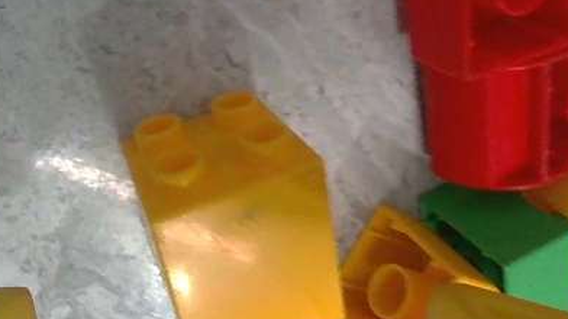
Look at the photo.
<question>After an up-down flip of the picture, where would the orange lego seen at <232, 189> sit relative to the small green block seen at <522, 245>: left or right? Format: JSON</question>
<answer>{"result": "left"}</answer>
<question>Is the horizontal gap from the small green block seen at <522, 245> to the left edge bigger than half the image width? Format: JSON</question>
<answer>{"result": "yes"}</answer>
